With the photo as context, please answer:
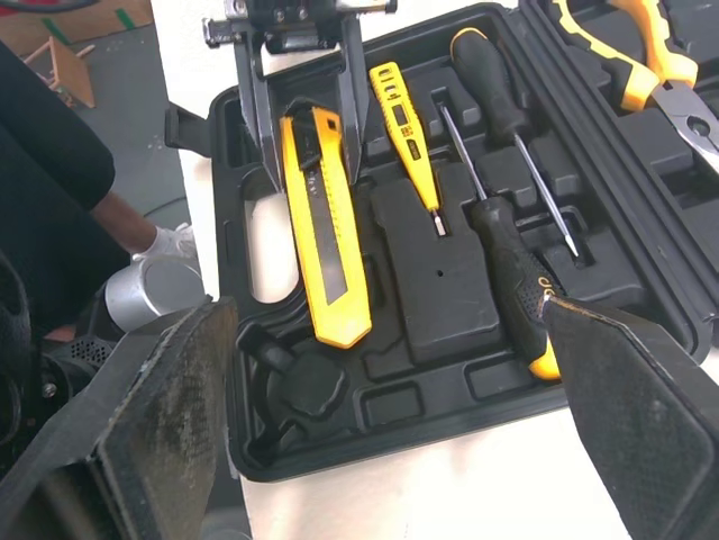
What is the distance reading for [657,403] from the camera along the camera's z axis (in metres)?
0.063

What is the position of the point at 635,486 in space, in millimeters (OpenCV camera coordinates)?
(44, 34, 69)

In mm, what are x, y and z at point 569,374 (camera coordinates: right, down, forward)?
(43, 21, 90)

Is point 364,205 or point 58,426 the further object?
point 364,205

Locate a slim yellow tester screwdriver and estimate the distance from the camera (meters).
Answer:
[407,113], 0.245 meters

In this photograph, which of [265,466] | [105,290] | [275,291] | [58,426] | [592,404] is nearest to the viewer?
[58,426]

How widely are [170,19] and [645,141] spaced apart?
38.6 centimetres

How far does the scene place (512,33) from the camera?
25.1 cm

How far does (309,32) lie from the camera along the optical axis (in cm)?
22.7

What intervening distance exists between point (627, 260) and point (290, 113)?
0.191 m

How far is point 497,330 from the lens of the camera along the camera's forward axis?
18.9cm

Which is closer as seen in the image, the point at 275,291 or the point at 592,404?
the point at 592,404

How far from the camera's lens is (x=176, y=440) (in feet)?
0.218

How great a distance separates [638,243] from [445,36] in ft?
0.562

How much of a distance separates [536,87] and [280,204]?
0.504 feet

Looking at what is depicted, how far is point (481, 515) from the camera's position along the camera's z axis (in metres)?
0.171

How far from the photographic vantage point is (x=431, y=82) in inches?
10.09

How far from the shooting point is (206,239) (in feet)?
0.843
